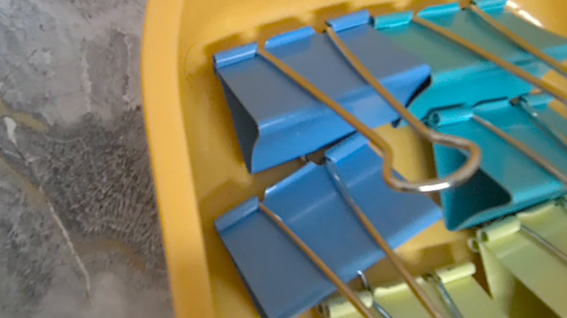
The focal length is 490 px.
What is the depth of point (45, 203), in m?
0.129
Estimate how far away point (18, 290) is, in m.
0.125
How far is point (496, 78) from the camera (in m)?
0.138
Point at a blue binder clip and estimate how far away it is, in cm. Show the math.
Position in the image: (527, 137)
Edges: (518, 98), (539, 203)
Span in pixels = √((539 - 518)² + (203 - 98)²) = 107 px
Real span ≈ 3.0 cm
Distance from the camera = focal length × real span / span in pixels = 490 × 3.0 / 107 = 13.7 cm
